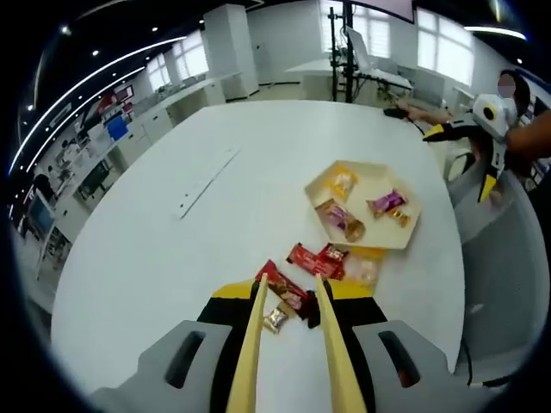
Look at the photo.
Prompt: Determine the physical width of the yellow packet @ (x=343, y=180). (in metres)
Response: about 0.045 m

